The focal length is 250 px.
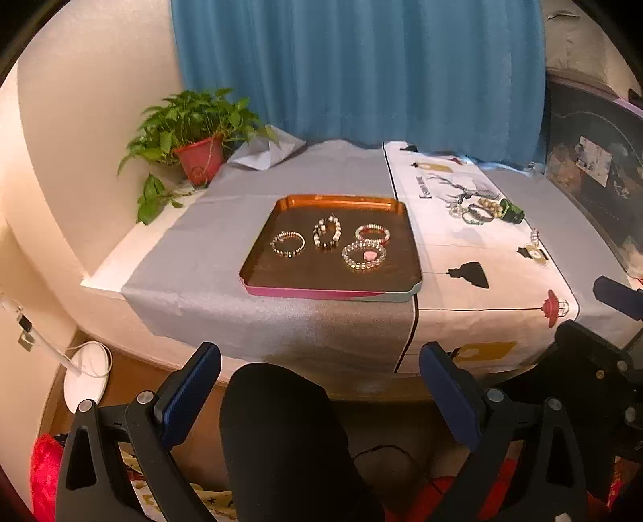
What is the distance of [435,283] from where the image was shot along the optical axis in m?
0.316

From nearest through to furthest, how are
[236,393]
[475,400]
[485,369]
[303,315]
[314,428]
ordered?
[475,400], [314,428], [236,393], [303,315], [485,369]

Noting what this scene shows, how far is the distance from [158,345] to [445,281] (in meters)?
0.752

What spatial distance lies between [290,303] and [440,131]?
2.328ft

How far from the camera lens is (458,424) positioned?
2.52 inches

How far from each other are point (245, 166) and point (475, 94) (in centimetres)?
76.7

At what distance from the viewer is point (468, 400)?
63mm

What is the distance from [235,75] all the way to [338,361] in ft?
2.845

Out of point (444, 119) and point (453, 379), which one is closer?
point (453, 379)

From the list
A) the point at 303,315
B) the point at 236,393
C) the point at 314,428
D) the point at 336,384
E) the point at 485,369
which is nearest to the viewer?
the point at 314,428

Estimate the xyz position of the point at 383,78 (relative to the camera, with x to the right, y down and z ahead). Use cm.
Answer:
(19.6, -59.9, 57.2)

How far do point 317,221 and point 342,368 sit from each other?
262mm

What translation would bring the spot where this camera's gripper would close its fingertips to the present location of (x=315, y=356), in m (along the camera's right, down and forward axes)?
(-0.007, 0.092, 0.232)

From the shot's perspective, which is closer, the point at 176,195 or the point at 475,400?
the point at 475,400

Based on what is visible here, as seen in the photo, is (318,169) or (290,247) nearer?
(290,247)

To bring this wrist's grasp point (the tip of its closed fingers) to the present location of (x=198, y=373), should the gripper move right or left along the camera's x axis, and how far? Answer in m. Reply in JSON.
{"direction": "left", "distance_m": 0.047}

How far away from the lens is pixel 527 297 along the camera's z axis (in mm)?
275

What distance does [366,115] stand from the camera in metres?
0.659

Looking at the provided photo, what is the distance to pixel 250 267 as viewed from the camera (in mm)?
366

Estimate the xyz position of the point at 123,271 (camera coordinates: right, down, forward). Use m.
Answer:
(-0.419, -0.004, 0.409)

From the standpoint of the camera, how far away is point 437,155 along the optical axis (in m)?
0.708

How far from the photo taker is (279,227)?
444mm

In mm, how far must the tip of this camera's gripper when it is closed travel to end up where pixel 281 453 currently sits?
148

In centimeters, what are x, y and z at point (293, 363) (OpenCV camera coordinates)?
(-4.4, 15.1, 39.2)

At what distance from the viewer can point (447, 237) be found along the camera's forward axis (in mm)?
386

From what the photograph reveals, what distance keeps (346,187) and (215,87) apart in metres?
0.605

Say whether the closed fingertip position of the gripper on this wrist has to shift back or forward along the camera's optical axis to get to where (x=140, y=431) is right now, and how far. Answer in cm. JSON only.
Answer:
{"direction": "back", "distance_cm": 8.4}
